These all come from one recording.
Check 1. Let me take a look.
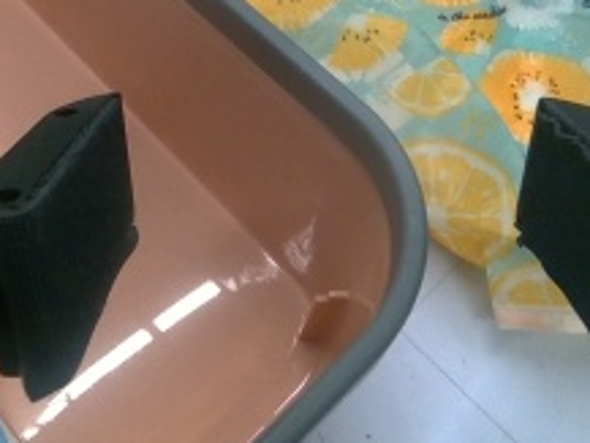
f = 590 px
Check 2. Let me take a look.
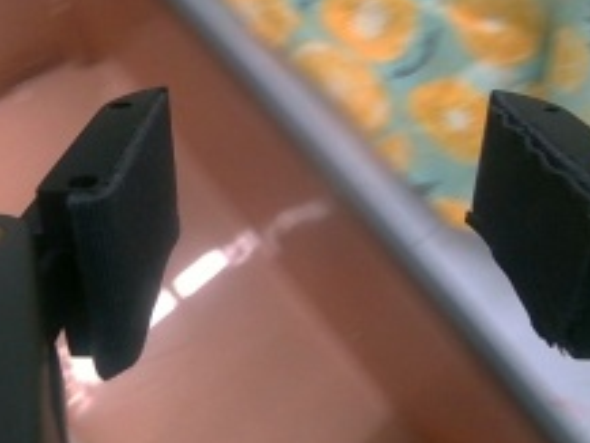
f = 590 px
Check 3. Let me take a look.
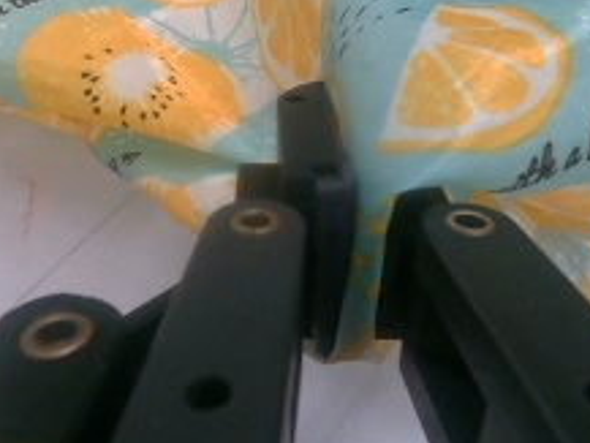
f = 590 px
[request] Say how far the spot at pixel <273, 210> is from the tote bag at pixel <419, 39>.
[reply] 4.0 cm
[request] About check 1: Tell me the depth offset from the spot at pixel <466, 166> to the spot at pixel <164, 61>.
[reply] -2.9 cm
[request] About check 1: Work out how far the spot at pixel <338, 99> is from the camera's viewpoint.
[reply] 12.3 cm
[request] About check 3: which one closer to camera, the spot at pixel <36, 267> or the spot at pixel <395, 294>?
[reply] the spot at pixel <395, 294>
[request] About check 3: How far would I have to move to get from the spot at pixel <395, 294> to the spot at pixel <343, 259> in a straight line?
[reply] 1.0 cm
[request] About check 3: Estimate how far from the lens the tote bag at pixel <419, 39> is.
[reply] 9.7 cm
